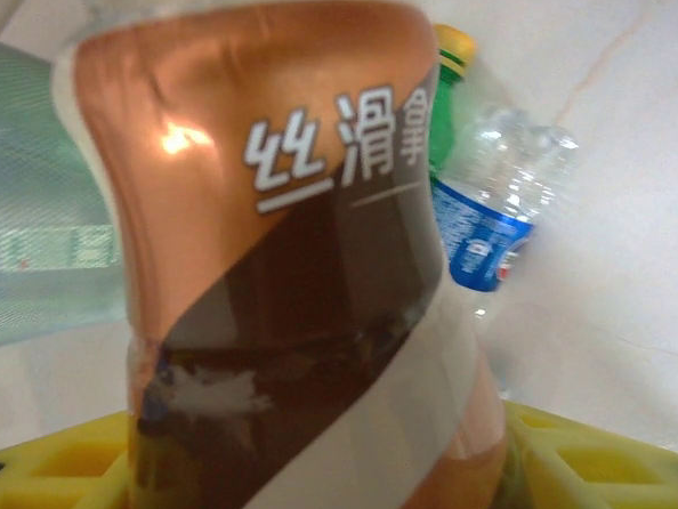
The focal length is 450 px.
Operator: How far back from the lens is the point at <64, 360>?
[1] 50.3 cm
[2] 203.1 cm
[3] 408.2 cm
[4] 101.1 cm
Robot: [1] 50.3 cm
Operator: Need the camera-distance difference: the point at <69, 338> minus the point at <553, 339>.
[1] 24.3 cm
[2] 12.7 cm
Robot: [1] 24.3 cm
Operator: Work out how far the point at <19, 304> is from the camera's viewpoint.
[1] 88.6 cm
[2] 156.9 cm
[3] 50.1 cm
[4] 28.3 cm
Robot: [4] 28.3 cm
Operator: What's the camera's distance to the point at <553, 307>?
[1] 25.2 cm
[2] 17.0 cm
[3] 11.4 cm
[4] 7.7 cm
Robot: [1] 25.2 cm
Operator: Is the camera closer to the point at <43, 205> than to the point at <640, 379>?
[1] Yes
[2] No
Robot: [2] No
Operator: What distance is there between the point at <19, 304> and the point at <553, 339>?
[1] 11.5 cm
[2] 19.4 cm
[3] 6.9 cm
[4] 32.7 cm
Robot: [4] 32.7 cm
